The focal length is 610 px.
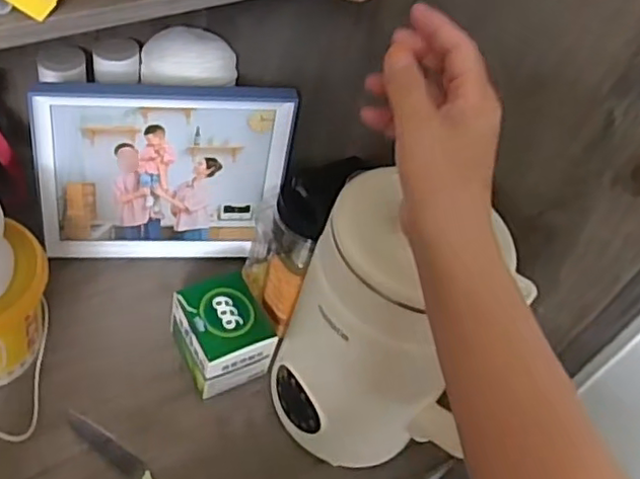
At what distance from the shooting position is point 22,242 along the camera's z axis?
56.0 cm

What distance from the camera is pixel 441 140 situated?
0.350 m

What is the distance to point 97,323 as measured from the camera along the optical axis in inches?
26.54

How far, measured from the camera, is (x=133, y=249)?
0.732 metres

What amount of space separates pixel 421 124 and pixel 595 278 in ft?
0.672

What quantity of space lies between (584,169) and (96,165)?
1.518 ft

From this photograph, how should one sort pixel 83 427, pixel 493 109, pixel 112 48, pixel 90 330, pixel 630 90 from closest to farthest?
pixel 493 109
pixel 630 90
pixel 83 427
pixel 90 330
pixel 112 48

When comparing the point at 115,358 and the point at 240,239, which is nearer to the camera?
the point at 115,358

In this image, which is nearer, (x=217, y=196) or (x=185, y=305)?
(x=185, y=305)

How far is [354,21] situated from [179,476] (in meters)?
0.457

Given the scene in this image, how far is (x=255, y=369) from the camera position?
2.171 ft

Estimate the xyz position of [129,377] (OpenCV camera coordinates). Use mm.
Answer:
(-202, 145, 646)

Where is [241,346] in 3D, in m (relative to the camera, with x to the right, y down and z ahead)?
(-0.079, 0.103, 0.613)

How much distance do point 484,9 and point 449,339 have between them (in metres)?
0.244

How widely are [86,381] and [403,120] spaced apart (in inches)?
17.82

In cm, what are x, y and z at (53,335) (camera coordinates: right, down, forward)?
(-29.0, 10.6, 64.6)

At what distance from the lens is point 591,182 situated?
0.451m

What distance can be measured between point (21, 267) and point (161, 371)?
19.0 cm

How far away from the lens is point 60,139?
24.02 inches

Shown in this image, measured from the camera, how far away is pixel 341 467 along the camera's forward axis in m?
0.638

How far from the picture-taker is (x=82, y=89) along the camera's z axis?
23.21 inches

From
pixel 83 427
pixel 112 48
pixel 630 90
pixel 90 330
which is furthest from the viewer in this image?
pixel 112 48

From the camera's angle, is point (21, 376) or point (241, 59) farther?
point (241, 59)
